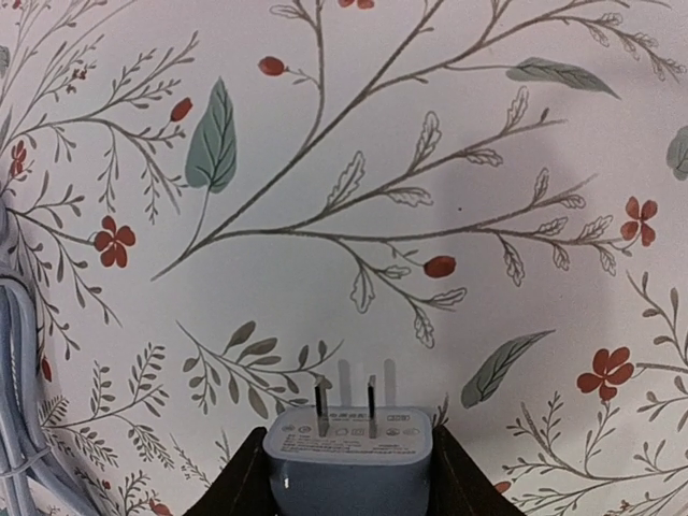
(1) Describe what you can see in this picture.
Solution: A greyish-blue power adapter with two metal prongs is between dark gripper fingers at the bottom, over a pale surface with a floral print, and a bundled blue-grey cable lies at the left edge.
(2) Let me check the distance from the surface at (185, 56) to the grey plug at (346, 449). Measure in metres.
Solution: 0.121 meters
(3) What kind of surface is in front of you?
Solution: It is a pale, smooth-looking surface decorated with a printed plant design.
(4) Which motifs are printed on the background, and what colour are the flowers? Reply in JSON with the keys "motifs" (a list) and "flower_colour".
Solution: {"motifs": ["flowers", "leaves", "branches", "berries or buds"], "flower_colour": "red"}
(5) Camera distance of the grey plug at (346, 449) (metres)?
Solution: 0.079 meters
